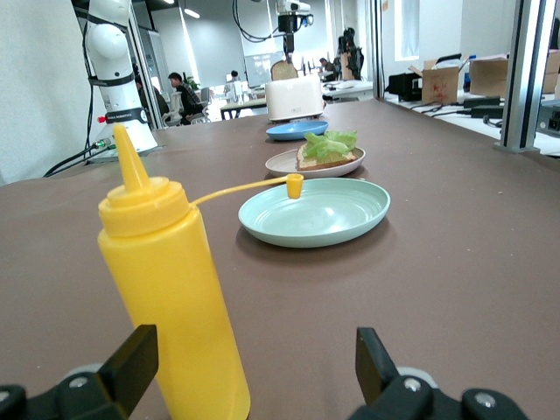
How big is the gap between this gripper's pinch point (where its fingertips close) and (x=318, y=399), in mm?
82

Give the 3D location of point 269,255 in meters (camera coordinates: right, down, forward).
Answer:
(-0.015, 0.051, 0.388)

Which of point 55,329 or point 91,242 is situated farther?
point 91,242

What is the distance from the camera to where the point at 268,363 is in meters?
0.24

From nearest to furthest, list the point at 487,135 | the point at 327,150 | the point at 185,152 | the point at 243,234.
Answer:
the point at 243,234
the point at 327,150
the point at 487,135
the point at 185,152

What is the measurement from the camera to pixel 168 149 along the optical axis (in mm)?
1168

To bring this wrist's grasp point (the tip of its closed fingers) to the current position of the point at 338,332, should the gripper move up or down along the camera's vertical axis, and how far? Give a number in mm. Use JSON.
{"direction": "down", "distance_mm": 34}

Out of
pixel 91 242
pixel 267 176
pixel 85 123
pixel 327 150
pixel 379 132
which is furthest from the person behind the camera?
pixel 85 123

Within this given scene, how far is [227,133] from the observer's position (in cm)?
130.9

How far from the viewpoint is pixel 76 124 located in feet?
4.68

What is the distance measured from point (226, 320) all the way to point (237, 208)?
0.37 metres

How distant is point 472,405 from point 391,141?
2.626ft

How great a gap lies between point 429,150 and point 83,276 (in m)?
0.66

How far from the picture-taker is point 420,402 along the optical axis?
9.6cm

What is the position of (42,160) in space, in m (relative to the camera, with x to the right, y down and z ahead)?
(-0.856, -0.182, 1.197)

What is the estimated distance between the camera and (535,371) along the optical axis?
0.684 ft

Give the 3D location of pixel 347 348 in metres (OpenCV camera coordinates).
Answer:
(0.048, 0.100, 0.246)

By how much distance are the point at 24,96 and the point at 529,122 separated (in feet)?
4.79

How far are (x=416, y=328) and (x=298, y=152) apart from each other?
1.677ft

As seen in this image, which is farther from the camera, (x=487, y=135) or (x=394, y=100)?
(x=394, y=100)

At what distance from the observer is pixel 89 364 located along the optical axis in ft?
0.87

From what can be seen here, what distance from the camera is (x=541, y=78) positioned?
22.22 inches

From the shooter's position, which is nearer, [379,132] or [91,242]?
[91,242]

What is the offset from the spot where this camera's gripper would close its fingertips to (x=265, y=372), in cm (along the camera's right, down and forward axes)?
(-0.1, 5.3, 7.2)

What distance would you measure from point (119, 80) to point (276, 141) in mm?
547

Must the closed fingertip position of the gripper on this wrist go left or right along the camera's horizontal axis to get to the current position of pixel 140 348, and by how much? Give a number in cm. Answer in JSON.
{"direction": "left", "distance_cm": 4.5}

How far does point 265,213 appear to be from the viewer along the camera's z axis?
0.48 meters
